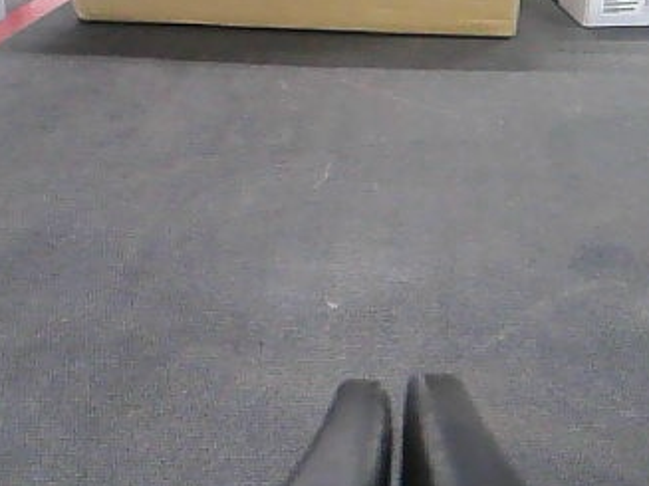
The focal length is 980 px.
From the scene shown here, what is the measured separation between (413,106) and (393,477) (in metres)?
0.59

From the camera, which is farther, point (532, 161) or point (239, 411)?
point (532, 161)

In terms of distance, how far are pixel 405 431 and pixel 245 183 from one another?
0.55 m

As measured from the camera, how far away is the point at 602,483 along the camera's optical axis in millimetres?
375

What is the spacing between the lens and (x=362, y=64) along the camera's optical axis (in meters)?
0.90

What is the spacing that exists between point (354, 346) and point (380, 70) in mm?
464

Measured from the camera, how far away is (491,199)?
619 mm

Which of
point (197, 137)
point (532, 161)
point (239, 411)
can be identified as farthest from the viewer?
point (197, 137)

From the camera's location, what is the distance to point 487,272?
52.8cm

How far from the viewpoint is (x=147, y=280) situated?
530mm

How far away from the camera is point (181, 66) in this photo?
90.0cm

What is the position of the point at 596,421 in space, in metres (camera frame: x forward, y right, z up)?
(0.408, 0.114, -0.075)

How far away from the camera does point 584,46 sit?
95.5 centimetres

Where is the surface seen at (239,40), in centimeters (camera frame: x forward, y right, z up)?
(98.0, -8.5, 20.2)

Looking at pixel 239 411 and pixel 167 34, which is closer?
pixel 239 411

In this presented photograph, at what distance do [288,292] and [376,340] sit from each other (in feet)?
0.22

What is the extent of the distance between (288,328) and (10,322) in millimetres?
135

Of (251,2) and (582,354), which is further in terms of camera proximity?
(251,2)

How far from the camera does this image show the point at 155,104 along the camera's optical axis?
0.80 meters

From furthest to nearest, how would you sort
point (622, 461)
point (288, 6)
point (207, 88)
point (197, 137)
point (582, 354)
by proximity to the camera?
point (288, 6) > point (207, 88) > point (197, 137) > point (582, 354) > point (622, 461)

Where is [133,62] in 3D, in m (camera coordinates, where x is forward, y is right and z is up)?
(0.915, -0.174, 0.167)

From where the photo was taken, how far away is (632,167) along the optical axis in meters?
0.66

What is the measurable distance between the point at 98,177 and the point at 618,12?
23.99 inches
